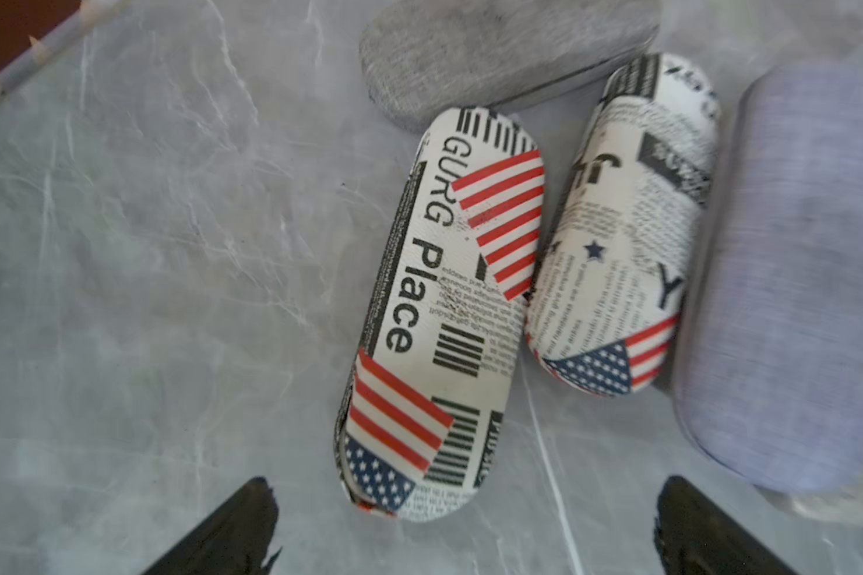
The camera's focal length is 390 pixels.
### Give the distance from the end effector fingertips to the newspaper-print case at column 434, row 310. Tell me briefly.
The newspaper-print case at column 434, row 310 lies roughly 6.7 centimetres from the fingertips.

